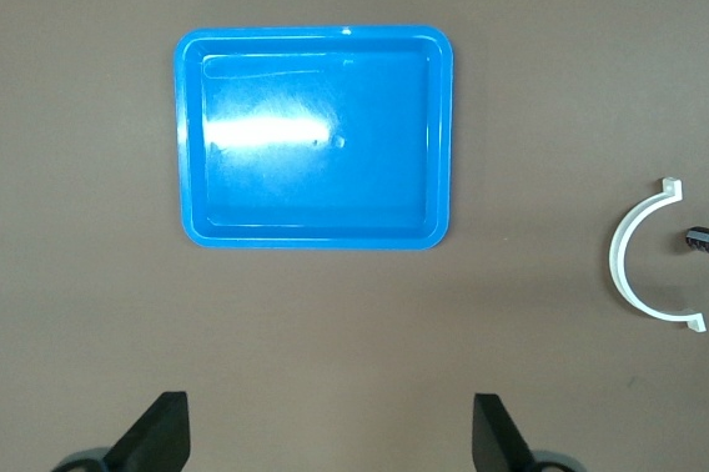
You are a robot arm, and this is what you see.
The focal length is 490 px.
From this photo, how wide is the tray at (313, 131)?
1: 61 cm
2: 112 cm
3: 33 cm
3
